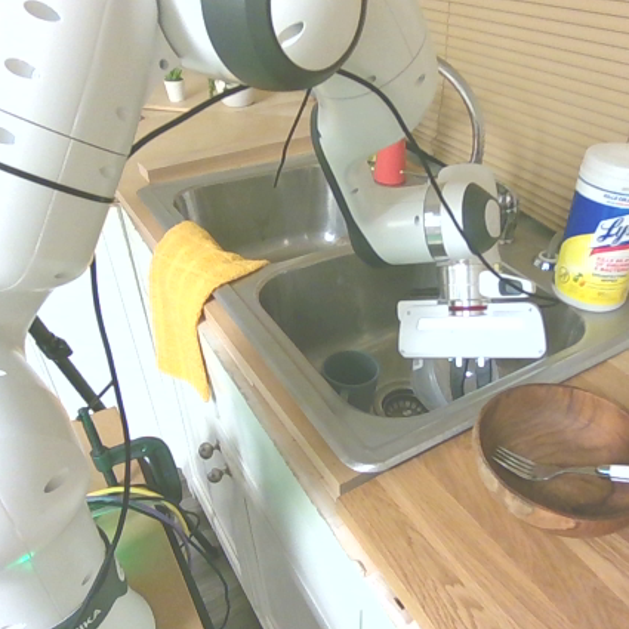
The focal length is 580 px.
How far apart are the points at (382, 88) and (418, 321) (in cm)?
38.6
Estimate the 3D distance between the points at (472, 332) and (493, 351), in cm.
3.7
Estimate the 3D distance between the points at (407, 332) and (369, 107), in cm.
37.7
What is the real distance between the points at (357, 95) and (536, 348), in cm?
41.4
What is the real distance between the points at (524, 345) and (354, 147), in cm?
35.5
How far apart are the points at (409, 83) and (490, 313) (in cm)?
36.3
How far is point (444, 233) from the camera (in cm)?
65.5
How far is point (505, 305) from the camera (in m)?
0.740
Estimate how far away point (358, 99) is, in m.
0.473
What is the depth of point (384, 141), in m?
0.523
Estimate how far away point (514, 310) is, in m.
0.741
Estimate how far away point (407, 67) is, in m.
0.459
